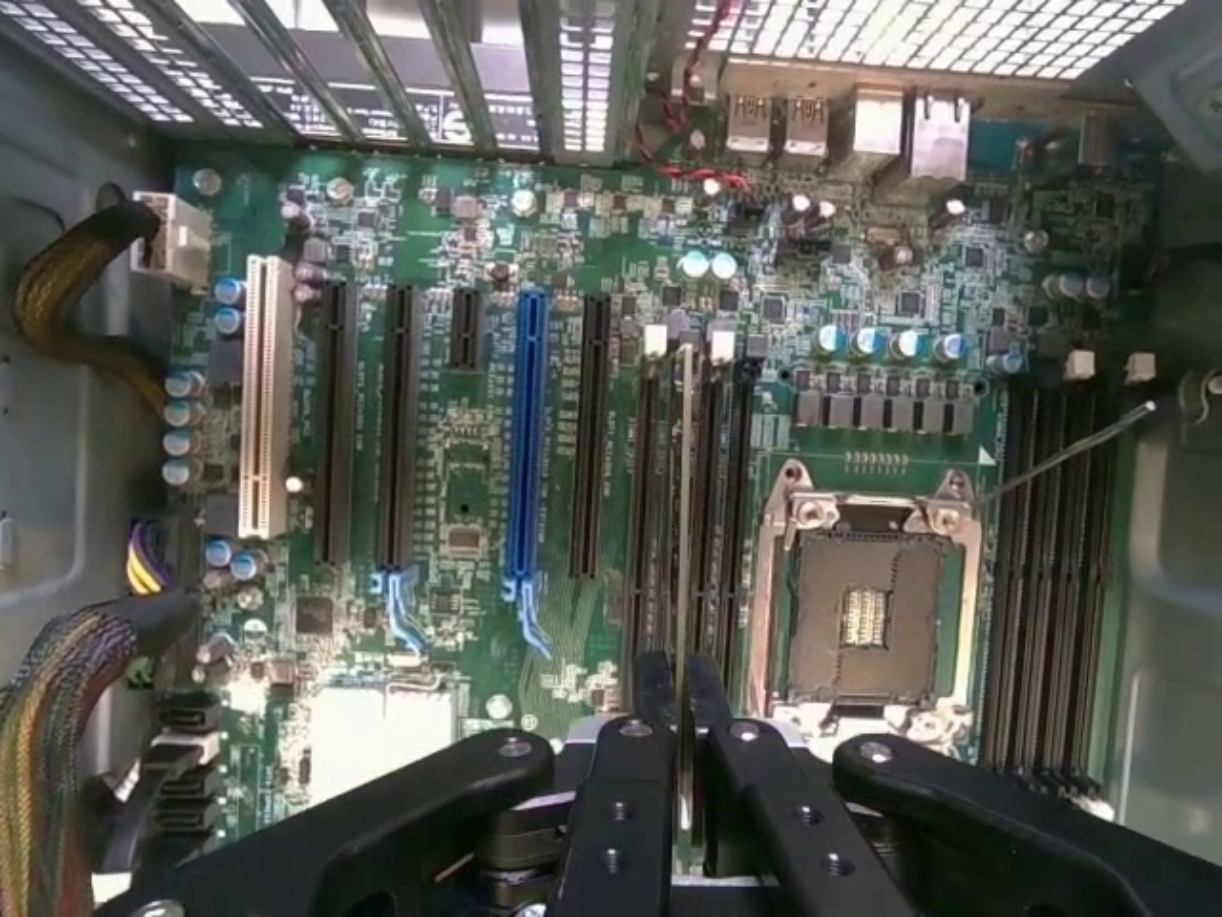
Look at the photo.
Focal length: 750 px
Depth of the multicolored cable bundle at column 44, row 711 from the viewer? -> approximately 6.3 inches
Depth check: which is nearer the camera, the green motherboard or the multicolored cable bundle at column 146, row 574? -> the multicolored cable bundle
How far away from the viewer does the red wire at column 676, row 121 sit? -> approximately 9.1 inches
